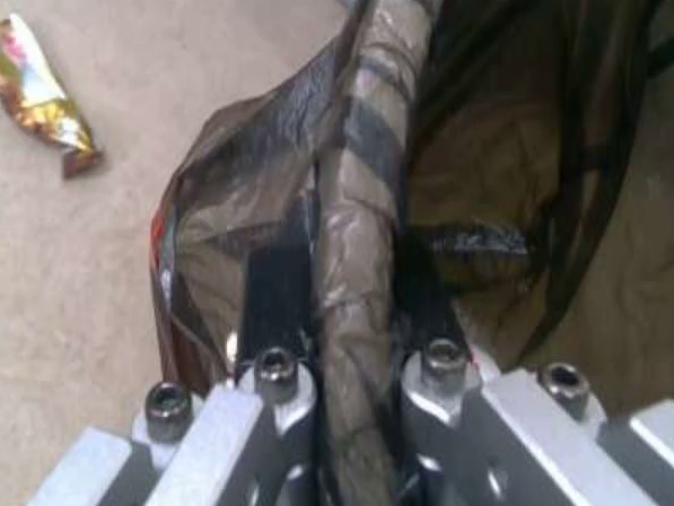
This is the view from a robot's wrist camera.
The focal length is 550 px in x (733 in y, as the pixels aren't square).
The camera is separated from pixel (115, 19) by 65.2 cm.
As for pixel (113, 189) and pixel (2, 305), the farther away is pixel (113, 189).
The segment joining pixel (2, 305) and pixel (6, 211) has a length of 7.8 cm.
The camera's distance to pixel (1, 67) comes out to 56.8 cm.
